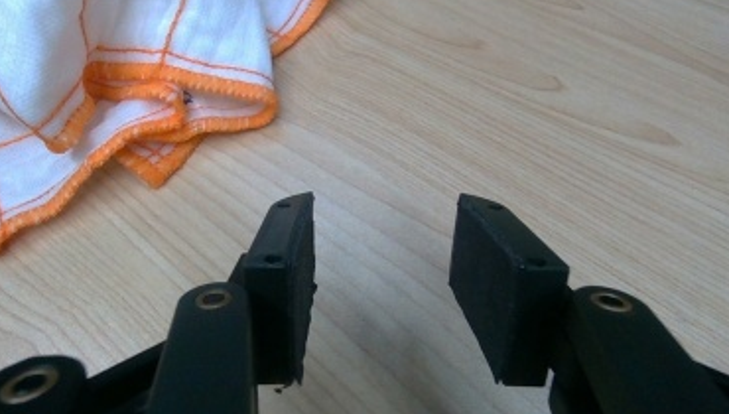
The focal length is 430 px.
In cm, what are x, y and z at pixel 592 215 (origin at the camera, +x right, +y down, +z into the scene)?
(8.3, 0.3, 16.1)

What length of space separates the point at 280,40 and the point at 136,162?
0.089 metres

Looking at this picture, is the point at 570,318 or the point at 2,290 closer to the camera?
the point at 570,318

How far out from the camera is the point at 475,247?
90mm

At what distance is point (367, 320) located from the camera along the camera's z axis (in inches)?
5.33

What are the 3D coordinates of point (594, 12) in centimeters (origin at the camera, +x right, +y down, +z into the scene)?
(11.8, -10.0, 22.8)

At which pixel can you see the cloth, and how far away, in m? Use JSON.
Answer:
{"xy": [93, 83], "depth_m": 0.158}

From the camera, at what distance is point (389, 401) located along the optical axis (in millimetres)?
123

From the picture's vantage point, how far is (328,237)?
0.150 m

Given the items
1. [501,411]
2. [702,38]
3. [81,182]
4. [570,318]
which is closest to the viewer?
[570,318]

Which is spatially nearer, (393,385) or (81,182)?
(393,385)

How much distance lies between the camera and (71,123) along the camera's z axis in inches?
5.51

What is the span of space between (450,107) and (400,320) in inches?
3.81

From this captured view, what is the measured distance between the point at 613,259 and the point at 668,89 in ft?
0.325

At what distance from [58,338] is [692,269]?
0.210m

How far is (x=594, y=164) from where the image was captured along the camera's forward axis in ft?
0.571

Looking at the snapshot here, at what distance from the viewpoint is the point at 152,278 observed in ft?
0.452

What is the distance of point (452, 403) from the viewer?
12.4cm
